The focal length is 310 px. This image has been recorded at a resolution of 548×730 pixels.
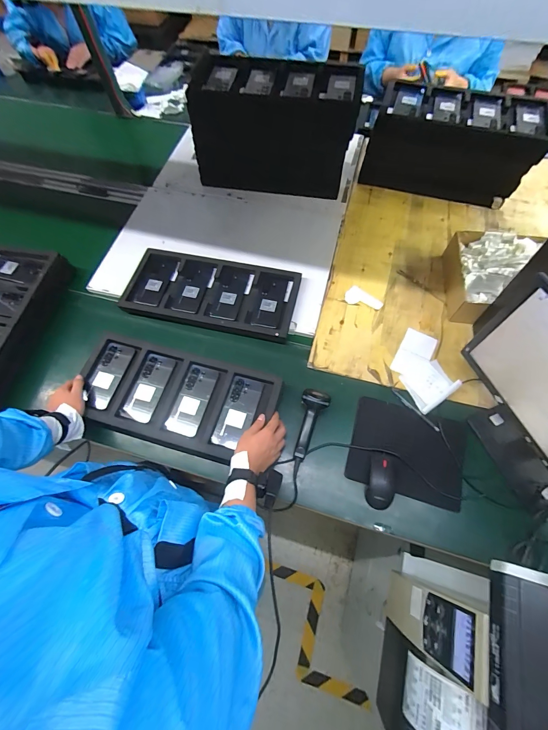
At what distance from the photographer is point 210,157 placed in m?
1.067

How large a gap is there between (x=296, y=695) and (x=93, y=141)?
8.137ft

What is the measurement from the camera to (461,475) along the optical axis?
0.704m

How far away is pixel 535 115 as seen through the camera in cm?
91.1

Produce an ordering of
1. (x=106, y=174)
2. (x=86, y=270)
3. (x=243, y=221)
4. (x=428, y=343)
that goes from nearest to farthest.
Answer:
(x=428, y=343)
(x=86, y=270)
(x=243, y=221)
(x=106, y=174)

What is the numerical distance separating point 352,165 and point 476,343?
2.809ft

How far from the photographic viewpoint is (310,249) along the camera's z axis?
100.2 centimetres

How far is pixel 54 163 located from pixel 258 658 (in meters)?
1.789

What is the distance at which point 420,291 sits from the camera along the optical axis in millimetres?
903

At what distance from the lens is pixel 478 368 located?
723 millimetres

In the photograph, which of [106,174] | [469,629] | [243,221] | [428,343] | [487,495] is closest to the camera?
[469,629]

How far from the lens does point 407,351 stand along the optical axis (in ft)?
2.710

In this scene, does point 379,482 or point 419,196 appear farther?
point 419,196

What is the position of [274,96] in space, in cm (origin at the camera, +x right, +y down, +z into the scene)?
(0.1, -76.0, 88.2)

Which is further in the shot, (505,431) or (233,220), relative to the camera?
(233,220)

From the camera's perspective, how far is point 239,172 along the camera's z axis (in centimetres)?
109.0

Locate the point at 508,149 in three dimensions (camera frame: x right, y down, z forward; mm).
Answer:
(664, -612, 884)

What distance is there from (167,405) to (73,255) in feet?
2.152

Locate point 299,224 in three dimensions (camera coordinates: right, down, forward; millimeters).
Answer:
(86, -470, 1039)

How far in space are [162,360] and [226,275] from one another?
12.48 inches

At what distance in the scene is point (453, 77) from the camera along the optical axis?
117.9cm

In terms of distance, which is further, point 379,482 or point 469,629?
point 379,482

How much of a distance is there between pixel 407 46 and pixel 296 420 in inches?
63.54
